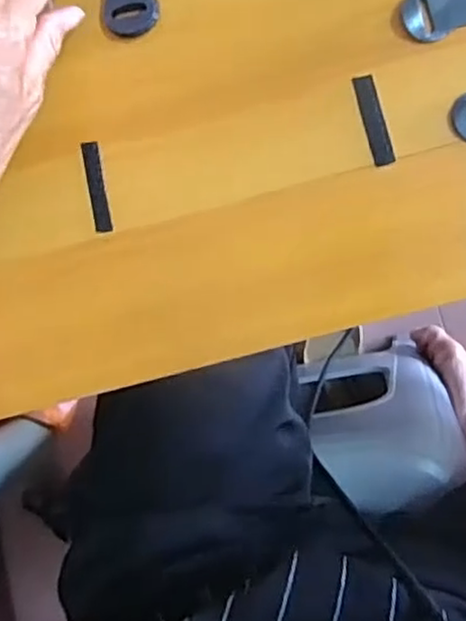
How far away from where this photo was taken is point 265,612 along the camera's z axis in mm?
361

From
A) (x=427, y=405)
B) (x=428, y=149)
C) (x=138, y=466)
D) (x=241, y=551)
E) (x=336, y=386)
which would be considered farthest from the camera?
(x=336, y=386)

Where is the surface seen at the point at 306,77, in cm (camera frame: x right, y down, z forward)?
(3.8, -12.0, 31.5)

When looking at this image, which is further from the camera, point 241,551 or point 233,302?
point 241,551

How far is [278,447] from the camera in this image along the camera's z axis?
453 millimetres

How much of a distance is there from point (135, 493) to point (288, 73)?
0.281m

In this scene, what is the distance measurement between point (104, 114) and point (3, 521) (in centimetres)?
71.9

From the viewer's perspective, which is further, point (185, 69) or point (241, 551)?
point (241, 551)

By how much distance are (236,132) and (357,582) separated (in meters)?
0.239

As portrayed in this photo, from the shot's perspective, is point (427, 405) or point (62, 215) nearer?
point (62, 215)

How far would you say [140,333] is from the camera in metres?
0.341

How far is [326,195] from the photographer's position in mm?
321

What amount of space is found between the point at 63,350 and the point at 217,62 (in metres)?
0.165

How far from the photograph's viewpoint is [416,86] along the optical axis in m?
0.304

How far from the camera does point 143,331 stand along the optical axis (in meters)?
0.341

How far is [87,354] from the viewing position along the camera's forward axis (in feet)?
1.120

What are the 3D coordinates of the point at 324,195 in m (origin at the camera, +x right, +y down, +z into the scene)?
(0.046, -0.059, 0.322)

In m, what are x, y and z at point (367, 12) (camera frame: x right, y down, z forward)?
(0.069, -0.152, 0.304)

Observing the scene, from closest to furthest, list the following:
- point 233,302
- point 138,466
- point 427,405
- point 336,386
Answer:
1. point 233,302
2. point 138,466
3. point 427,405
4. point 336,386

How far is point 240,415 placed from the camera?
44.3 cm

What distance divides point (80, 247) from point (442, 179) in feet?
0.606

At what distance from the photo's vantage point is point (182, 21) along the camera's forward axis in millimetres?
319

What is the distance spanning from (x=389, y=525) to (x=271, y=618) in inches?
6.05
